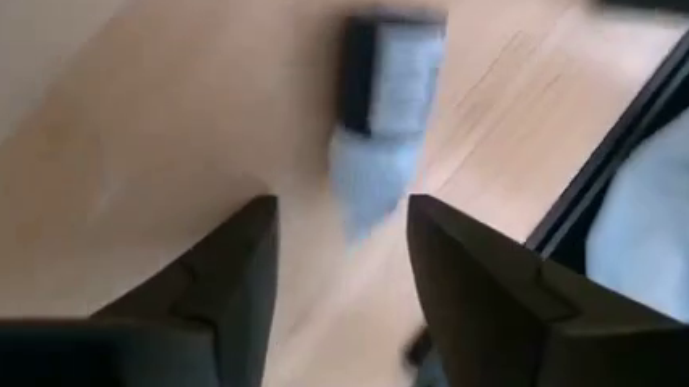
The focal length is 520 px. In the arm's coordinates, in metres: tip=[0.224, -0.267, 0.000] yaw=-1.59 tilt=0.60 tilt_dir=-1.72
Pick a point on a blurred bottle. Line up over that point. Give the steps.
Blurred bottle: at (379, 112)
Going straight down, the gripper lands at: (316, 199)
Error right in the picture ≈ 0.007 m
Error up in the picture ≈ 0.024 m
Picture right, in the arm's axes = (cos(yaw), sin(yaw)) = (cos(-1.59), sin(-1.59)) = (-0.019, -1.000)
Picture up, in the arm's axes = (-sin(yaw), cos(yaw)) = (1.000, -0.019)
Move = error right × picture right + error up × picture up = 0.007 × (-0.019, -1.000) + 0.024 × (1.000, -0.019) = (0.024, -0.007) m
New position = tip + move = (0.224, -0.267) + (0.024, -0.007) = (0.248, -0.274) m
Length of the move = √(0.024² + (-0.007)²) = 0.025 m
Lined up before the move (within 0.02 m)? 0.025 ≥ 0.02, so no
